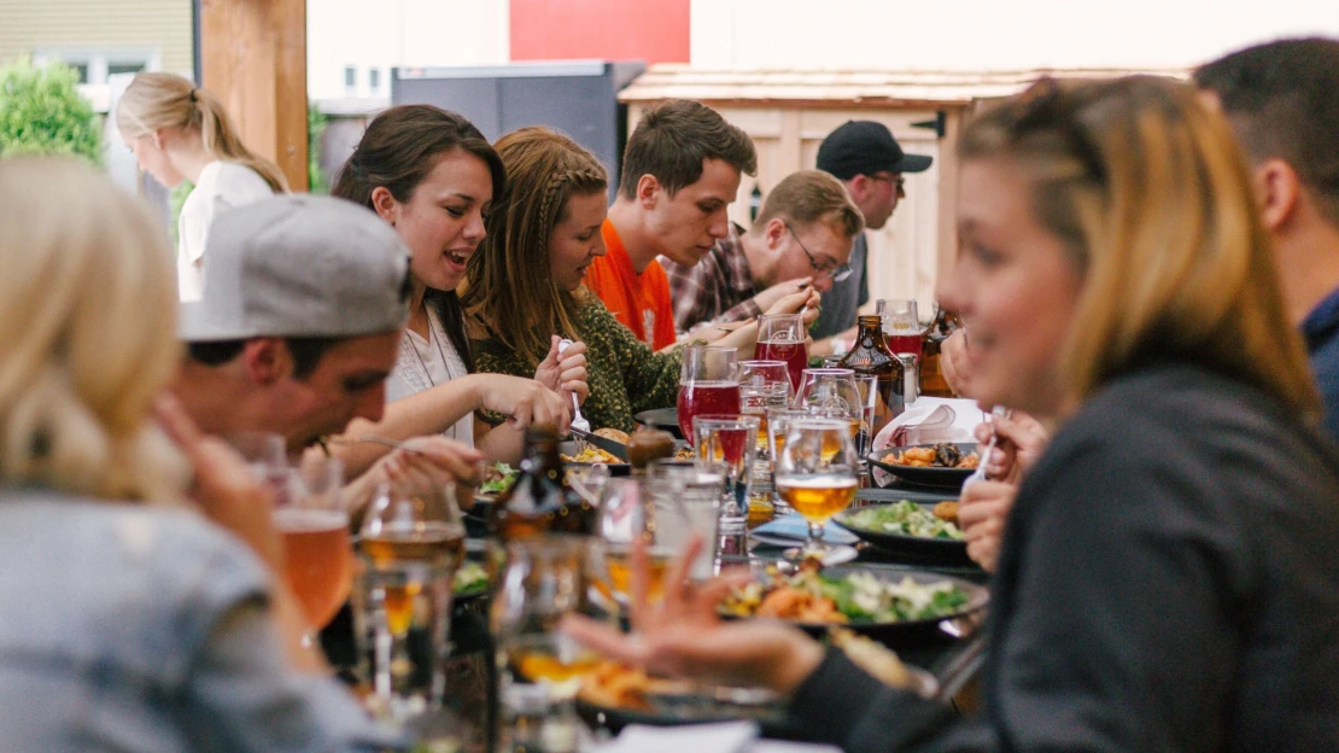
**Tell me the distance between the camera and the plate of food located at (857, 600).**
206 cm, roughly.

**The grey snapback cap located at (300, 272) farther than the spot at (103, 228) by?**
Just about 58 cm.

**Report the depth value at the drinking glass located at (409, 594).**
I'd say 170 cm.

**please estimate depth for the black plate located at (904, 628)**
About 203 cm.

**Estimate the distance between the camera and the man wearing grey cap located at (302, 326).**
It's 207 cm away.

